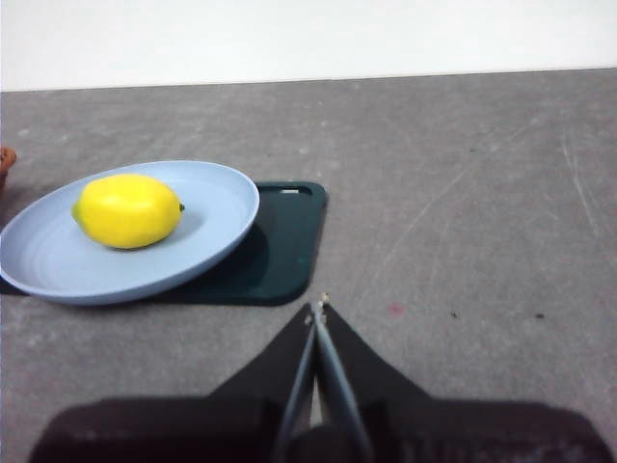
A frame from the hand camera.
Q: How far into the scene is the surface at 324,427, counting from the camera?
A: Approx. 9.5 centimeters
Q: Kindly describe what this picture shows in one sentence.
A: The picture shows a yellow lemon on a light blue plate that rests partly on a dark, flat, tray-like object upon a grey surface, with a dark gripper visible at the bottom.
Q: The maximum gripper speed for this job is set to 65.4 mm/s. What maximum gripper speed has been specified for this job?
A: The maximum gripper speed specified for this job is 65.4 mm/s.
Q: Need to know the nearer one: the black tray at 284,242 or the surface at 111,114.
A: The black tray at 284,242
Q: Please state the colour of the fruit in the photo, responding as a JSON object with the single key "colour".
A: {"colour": "yellow"}
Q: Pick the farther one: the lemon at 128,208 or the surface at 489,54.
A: The surface at 489,54
